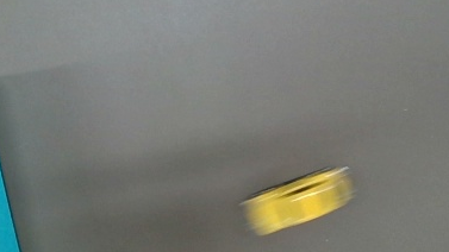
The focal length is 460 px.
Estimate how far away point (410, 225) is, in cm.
54.2
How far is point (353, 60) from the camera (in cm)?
52.1
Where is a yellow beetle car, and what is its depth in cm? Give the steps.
Position in the image: (312, 195)
Endpoints: (248, 218), (350, 182)
Span in pixels = √((350 - 248)² + (218 - 182)²) = 108 px
Actual span ≈ 12.6 cm
Distance from the camera = focal length · actual span / span in pixels = 460 · 12.6 / 108 = 53.7 cm
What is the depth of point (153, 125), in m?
0.528
